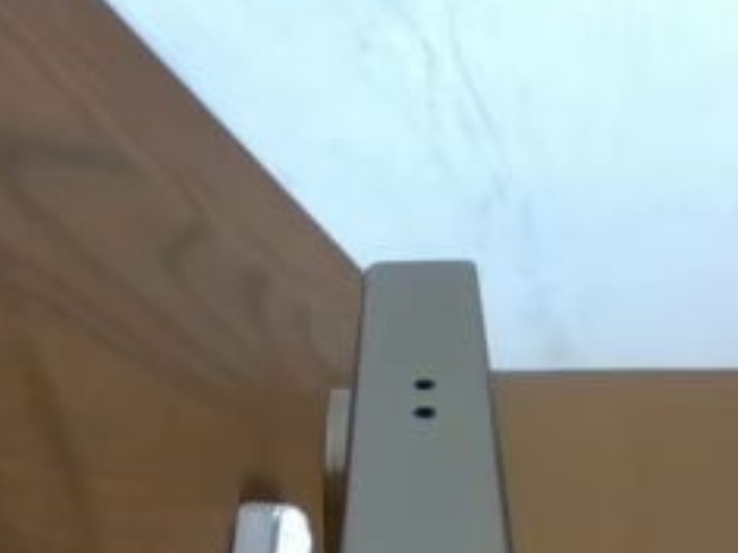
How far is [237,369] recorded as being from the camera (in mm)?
635

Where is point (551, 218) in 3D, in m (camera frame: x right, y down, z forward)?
(0.127, -0.039, 0.705)

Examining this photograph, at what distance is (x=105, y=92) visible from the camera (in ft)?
1.710

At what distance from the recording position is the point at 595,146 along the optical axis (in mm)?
603

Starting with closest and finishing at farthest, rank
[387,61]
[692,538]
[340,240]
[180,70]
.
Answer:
[387,61] < [180,70] < [340,240] < [692,538]

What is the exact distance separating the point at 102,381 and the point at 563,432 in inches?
23.98

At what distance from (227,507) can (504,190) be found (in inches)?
10.51

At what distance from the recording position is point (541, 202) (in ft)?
2.231

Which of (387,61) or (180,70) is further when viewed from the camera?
(180,70)

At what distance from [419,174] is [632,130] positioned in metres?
0.147

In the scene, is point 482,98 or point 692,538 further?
point 692,538

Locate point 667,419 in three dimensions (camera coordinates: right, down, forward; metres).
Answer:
(0.293, 0.140, 0.971)

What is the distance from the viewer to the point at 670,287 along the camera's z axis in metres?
0.801

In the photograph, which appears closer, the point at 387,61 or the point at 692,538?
the point at 387,61

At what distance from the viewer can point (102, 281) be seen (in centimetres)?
50.9

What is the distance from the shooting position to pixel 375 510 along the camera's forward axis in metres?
0.092

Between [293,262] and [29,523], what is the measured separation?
30.6 cm

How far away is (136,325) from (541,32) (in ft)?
0.821

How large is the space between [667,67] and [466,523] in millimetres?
468

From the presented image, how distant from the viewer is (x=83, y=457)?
1.600 feet

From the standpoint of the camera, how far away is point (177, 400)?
56.7 centimetres

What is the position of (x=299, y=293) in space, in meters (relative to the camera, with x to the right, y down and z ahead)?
(-0.046, 0.013, 0.726)

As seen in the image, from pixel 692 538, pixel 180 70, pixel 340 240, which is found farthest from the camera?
pixel 692 538
